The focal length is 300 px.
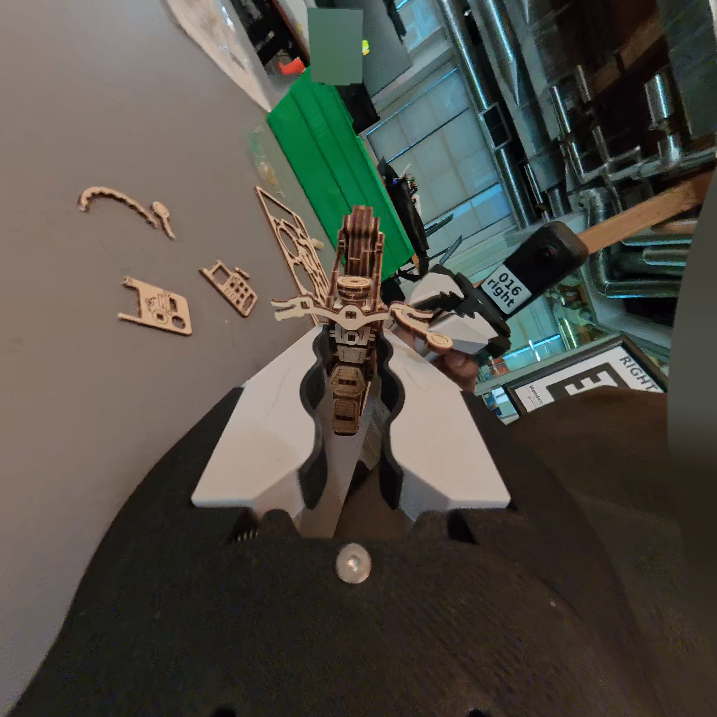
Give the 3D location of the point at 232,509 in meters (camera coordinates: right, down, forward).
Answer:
(-0.026, 0.031, 0.062)

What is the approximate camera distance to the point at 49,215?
0.117 m

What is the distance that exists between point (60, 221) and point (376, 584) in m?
0.168

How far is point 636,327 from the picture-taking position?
3308mm

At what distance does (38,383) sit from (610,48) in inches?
189.28

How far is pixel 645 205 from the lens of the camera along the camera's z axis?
7.518 ft

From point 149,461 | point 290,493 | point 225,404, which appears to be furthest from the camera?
point 149,461

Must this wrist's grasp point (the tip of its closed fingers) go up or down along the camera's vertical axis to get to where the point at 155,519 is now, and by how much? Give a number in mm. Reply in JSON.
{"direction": "down", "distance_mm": 46}

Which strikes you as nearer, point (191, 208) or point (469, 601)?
point (469, 601)

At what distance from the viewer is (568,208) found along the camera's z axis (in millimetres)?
4267

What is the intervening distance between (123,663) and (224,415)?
51 millimetres

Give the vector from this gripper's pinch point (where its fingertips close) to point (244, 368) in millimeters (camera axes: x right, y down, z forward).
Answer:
(-68, 21, 26)

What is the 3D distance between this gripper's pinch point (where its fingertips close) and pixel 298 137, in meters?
0.416

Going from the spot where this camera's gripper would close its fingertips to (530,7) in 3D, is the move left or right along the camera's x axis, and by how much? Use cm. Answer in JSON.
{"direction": "right", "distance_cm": 186.5}

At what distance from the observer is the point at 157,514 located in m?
0.061

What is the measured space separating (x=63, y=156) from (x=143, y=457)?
137 mm

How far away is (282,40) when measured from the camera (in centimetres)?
210.6

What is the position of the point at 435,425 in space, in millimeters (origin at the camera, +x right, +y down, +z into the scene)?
(21, 18, 82)

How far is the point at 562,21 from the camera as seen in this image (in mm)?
3251

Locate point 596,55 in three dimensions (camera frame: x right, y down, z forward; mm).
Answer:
(2434, -3099, 3080)

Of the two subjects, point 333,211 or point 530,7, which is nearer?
point 333,211

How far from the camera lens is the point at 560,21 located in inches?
128.64

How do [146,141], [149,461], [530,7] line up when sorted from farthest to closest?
[530,7], [146,141], [149,461]

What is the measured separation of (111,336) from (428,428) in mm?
126

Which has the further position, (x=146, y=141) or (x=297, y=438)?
(x=146, y=141)

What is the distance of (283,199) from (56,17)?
8.31 inches

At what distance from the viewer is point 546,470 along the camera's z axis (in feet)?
0.229
